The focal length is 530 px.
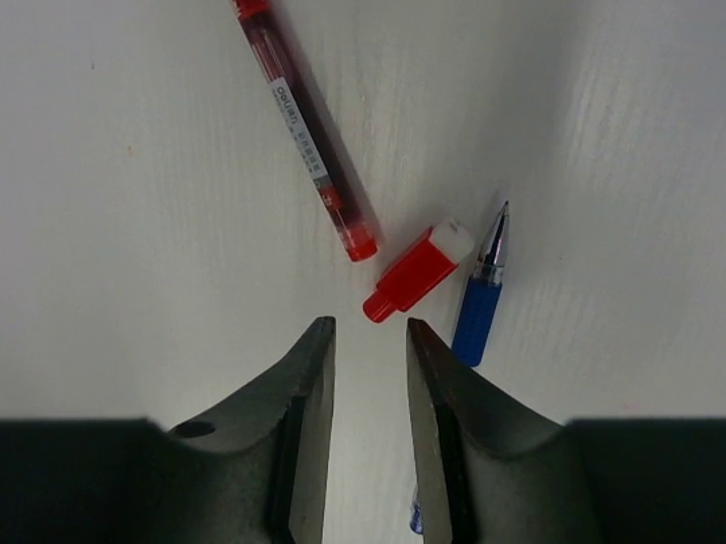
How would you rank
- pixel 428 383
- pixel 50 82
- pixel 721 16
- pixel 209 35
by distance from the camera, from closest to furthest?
pixel 428 383 → pixel 721 16 → pixel 209 35 → pixel 50 82

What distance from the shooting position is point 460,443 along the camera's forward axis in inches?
2.57

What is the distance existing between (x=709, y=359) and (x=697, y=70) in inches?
3.32

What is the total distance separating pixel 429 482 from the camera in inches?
3.54

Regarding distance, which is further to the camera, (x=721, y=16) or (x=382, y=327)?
(x=382, y=327)

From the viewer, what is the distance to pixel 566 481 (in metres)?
0.04

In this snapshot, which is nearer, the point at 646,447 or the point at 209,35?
the point at 646,447

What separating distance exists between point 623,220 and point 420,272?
0.193ft

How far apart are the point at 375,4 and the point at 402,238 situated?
0.07 metres

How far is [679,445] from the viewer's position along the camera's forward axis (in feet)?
0.11

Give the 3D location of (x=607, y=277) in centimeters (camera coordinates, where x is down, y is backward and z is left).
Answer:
(0.2, -15.2, -7.2)

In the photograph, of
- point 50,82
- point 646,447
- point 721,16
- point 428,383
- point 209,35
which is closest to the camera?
point 646,447

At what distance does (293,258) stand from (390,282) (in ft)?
0.12

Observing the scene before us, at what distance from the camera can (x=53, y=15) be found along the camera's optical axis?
0.16 m

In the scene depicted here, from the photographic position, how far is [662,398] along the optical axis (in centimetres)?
16.4

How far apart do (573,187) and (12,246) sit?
0.677ft

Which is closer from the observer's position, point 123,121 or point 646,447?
point 646,447

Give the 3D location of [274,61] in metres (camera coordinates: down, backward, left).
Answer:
(-0.058, -0.145, 0.024)

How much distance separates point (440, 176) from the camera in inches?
6.01

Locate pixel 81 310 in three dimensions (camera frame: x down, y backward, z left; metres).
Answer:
(0.016, -0.213, 0.113)

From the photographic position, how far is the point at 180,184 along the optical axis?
0.18 metres

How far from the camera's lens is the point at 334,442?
0.21 meters

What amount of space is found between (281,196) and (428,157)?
49mm
